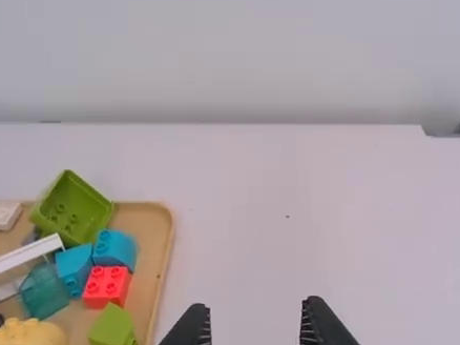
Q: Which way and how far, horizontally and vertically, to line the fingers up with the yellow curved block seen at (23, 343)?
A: Left by 17.1 cm / down by 17.1 cm
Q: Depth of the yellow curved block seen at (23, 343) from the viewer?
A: 29.9 cm
